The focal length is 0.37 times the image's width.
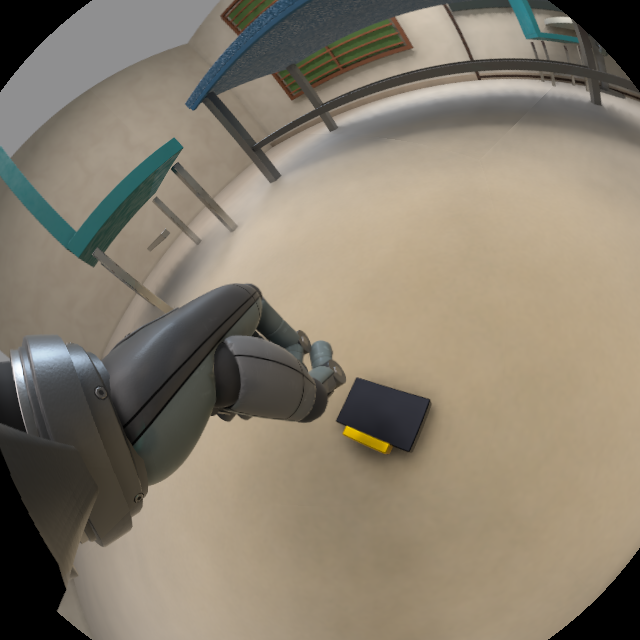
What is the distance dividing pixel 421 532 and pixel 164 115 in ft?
13.119

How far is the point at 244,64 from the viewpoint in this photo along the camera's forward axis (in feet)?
2.061

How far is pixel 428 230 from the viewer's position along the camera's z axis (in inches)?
14.83

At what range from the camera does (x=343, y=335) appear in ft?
1.153

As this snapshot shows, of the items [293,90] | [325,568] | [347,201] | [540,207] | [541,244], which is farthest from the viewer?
[293,90]

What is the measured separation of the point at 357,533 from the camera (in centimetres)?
18.4

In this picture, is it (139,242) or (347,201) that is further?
(139,242)

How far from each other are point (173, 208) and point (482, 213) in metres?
3.173

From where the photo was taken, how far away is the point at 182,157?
222.3 cm

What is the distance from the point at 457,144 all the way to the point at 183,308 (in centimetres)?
83.4

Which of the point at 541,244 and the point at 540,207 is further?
the point at 540,207

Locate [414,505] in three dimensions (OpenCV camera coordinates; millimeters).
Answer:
(97, 191, 178)

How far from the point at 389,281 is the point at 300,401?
0.984 feet

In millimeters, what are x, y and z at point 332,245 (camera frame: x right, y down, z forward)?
(27, -163, 500)

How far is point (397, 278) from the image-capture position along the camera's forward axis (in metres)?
0.356

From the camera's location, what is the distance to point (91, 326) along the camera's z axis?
5.885 ft

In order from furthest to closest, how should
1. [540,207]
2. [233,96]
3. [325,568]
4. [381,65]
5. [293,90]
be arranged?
1. [233,96]
2. [293,90]
3. [381,65]
4. [540,207]
5. [325,568]

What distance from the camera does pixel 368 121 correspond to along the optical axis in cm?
119.2

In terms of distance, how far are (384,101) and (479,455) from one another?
2864 millimetres

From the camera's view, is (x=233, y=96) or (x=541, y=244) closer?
(x=541, y=244)

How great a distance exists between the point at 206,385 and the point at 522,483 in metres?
0.279

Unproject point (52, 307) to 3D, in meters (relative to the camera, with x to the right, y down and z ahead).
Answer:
(-2.915, -0.136, 1.374)

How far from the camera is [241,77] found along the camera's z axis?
31.24 inches
